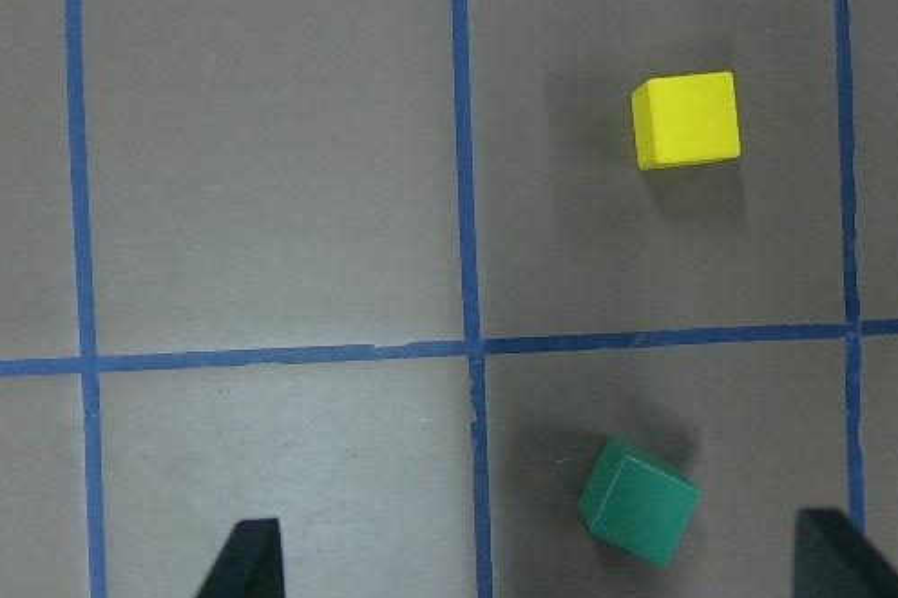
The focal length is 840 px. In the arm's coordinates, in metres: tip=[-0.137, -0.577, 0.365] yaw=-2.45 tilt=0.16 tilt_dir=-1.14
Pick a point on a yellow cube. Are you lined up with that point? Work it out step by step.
Yellow cube: pixel (685, 115)
Going straight down, the gripper lands at: (468, 350)
Offset right in the picture ≈ 0.125 m
Offset up in the picture ≈ 0.137 m
Picture right, in the arm's axes = (cos(yaw), sin(yaw)) = (cos(-2.45), sin(-2.45)) = (-0.770, -0.638)
Picture up, in the arm's axes = (-sin(yaw), cos(yaw)) = (0.638, -0.770)
Move = offset right × picture right + offset up × picture up = 0.125 × (-0.770, -0.638) + 0.137 × (0.638, -0.770) = (-0.009, -0.185) m
Goal = tip + move = (-0.137, -0.577) + (-0.009, -0.185) = (-0.146, -0.762) m
Length of the move = √((-0.009)² + (-0.185)²) = 0.185 m
Lined up (within 0.02 m)? 0.185 ≥ 0.02, so no
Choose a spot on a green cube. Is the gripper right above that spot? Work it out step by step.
Green cube: pixel (636, 504)
Going straight down, the gripper lands at: (468, 350)
Offset right in the picture ≈ 0.092 m
Offset up in the picture ≈ -0.085 m
Picture right, in the arm's axes = (cos(yaw), sin(yaw)) = (cos(-2.45), sin(-2.45)) = (-0.770, -0.638)
Picture up, in the arm's axes = (-sin(yaw), cos(yaw)) = (0.638, -0.770)
Move = offset right × picture right + offset up × picture up = 0.092 × (-0.770, -0.638) + (-0.085) × (0.638, -0.770) = (-0.125, 0.007) m
Goal = tip + move = (-0.137, -0.577) + (-0.125, 0.007) = (-0.262, -0.570) m
Length of the move = √((-0.125)² + 0.007²) = 0.125 m
Lined up (within 0.02 m)? 0.125 ≥ 0.02, so no
